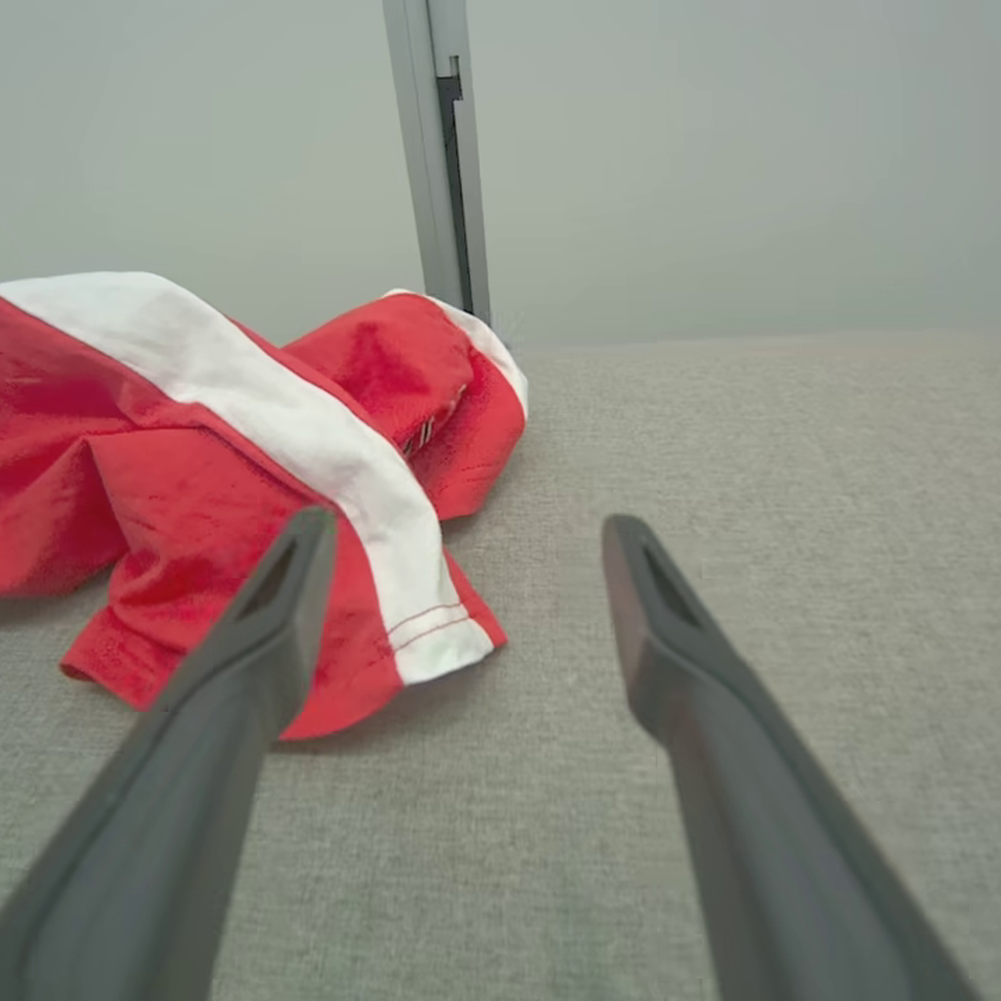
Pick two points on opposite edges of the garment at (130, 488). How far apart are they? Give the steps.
True size ≈ 13.6 cm
Edges: (115, 691), (146, 274)
Apparent size = √((146 - 115)² + (691 - 274)²) = 418 px
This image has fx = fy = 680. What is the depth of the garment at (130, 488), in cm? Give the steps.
Distance from the camera = focal length × true size / apparent size = 680 × 13.6 / 418 = 22.1 cm
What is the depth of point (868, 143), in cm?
56.7
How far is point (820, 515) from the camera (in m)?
0.245
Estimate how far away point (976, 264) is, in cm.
60.9
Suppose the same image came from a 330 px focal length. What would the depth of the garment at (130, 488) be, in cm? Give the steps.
Distance from the camera = focal length × true size / apparent size = 330 × 13.6 / 418 = 10.7 cm
